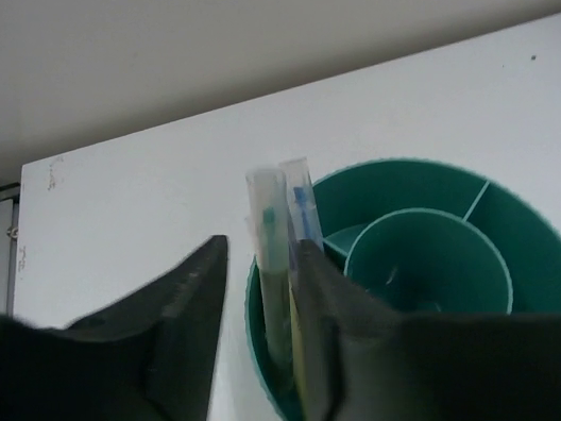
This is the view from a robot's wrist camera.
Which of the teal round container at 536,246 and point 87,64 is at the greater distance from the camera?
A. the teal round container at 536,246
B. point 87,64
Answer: B
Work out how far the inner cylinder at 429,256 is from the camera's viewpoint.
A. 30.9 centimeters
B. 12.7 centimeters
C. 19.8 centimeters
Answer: C
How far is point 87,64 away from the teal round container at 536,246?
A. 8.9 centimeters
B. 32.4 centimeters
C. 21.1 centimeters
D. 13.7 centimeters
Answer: B
